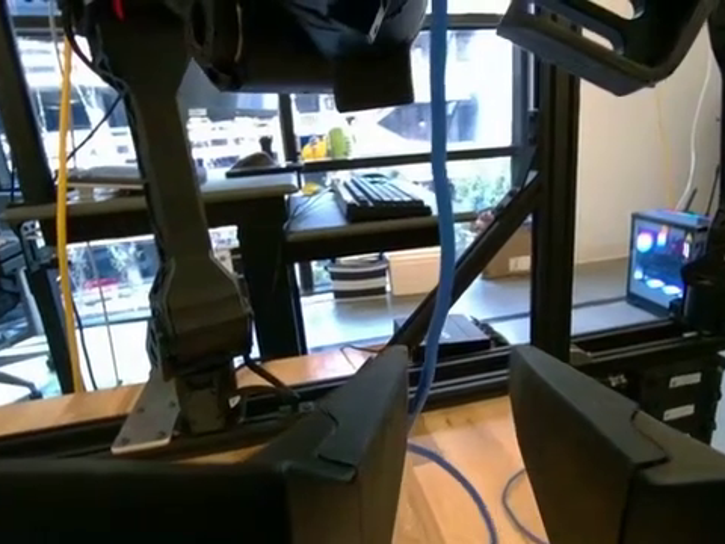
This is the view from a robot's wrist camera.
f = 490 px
### closest to cam between pixel column 390, row 145 and pixel column 425, row 222?
Pixel column 425, row 222, it seems.

### Is pixel column 532, row 377 further away from the camera than pixel column 195, row 363?
nope

### What's the z-distance of pixel column 562, row 256 from the camera? Give it in cm.
Around 49.3 cm.

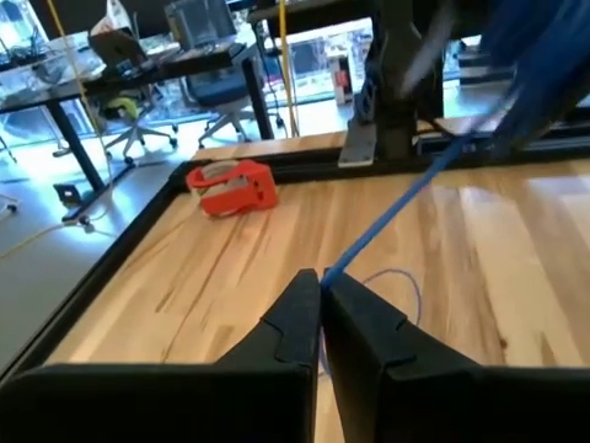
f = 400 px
### closest to cam between pixel column 75, row 254 and pixel column 1, row 342?
Pixel column 1, row 342, it seems.

### Is pixel column 492, row 207 further away from the camera than pixel column 114, row 87?
nope

### What's the z-distance of pixel column 309, row 183 from the camera? Give it in cm.
Around 60.4 cm.

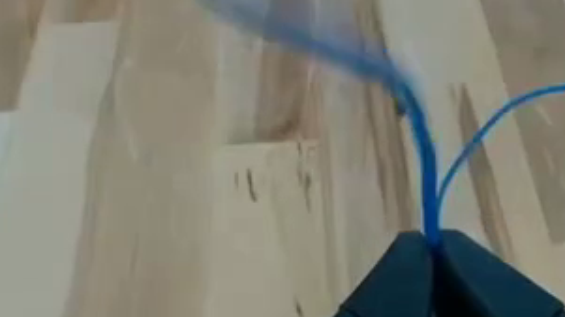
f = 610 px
### closest to cam between pixel column 23, row 74 and pixel column 143, row 248?
Pixel column 143, row 248, it seems.

### Is pixel column 487, row 216 further away from the camera than pixel column 81, row 96?
nope

### What's the z-distance of pixel column 171, row 44 from the camera? Give it in cm.
Around 29.6 cm.

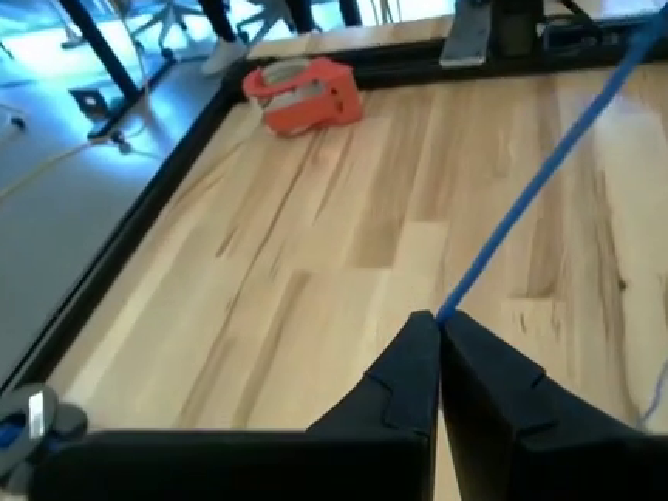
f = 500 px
### closest to cam between pixel column 207, row 88 and pixel column 619, row 34?
Pixel column 619, row 34, it seems.

### Is pixel column 184, row 61 further away from the camera than pixel column 611, row 316?
yep

### What's the z-distance of pixel column 57, row 115 from the camera? Give it in cm.
Around 310.6 cm.

